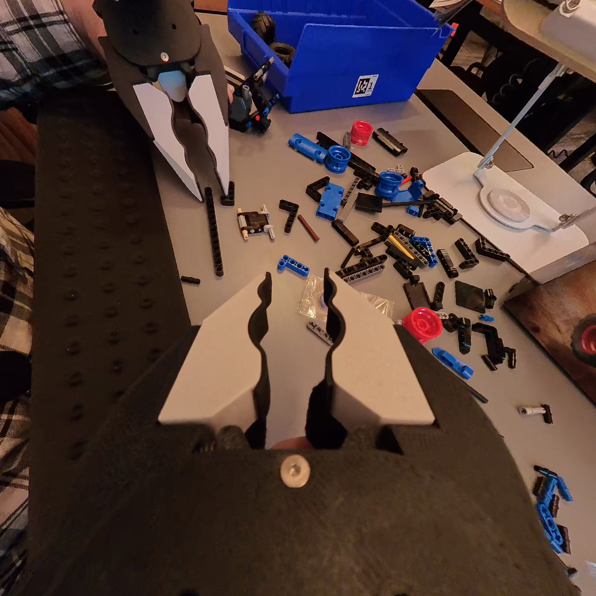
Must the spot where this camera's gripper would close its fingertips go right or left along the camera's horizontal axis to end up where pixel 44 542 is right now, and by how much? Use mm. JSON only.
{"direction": "left", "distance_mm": 130}

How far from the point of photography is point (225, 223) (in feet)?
0.879

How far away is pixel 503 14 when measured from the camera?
0.254 metres

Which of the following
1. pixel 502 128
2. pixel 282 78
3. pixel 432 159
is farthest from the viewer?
pixel 502 128

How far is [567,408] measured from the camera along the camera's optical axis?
0.238 metres

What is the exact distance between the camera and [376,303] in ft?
0.825

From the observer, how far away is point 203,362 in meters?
0.078

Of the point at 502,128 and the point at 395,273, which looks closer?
the point at 395,273

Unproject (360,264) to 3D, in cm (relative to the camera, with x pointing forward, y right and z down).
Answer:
(26.6, 6.7, -3.6)

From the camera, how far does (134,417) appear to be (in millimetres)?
62

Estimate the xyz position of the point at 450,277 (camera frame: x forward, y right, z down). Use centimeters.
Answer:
(28.6, 17.4, -2.3)

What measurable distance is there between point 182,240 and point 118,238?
5.3cm

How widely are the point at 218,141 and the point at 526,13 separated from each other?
0.325 meters

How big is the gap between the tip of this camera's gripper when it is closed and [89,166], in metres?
0.252

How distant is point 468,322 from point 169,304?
28.4 centimetres

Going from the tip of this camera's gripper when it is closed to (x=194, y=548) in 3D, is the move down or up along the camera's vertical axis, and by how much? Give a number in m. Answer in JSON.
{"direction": "down", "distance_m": 0.055}

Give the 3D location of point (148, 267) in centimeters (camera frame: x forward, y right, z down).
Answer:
(20.9, -12.5, -2.6)

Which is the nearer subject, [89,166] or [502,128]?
[89,166]

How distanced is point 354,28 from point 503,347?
42.1 centimetres

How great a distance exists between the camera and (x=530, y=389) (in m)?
0.241

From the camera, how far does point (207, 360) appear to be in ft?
0.256

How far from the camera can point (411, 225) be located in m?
0.319

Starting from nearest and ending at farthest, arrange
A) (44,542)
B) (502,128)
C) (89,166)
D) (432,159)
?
(44,542) < (89,166) < (432,159) < (502,128)

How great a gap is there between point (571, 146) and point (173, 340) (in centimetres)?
330.1

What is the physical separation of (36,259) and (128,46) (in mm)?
186

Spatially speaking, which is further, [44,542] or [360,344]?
[44,542]

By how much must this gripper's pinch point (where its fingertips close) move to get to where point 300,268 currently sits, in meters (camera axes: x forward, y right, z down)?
(0.097, 0.002, -0.014)
